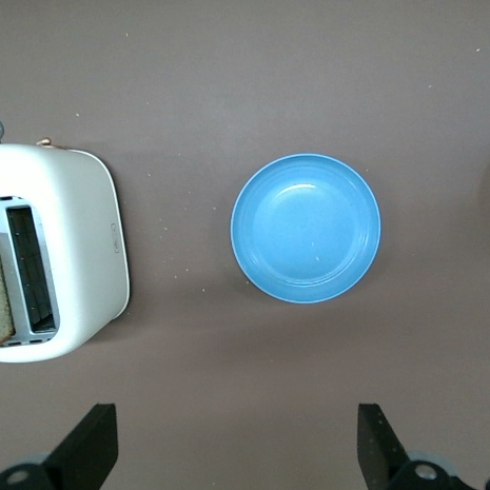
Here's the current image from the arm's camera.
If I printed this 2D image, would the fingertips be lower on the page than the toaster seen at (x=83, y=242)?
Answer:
Yes.
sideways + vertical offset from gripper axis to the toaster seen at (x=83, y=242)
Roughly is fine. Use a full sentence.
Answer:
The gripper is lined up with the toaster seen at (x=83, y=242) once it moves 18cm left and 5cm up.
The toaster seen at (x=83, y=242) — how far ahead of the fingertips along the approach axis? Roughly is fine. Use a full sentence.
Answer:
The fingertips would draw level with the toaster seen at (x=83, y=242) after a forward move of 27cm.
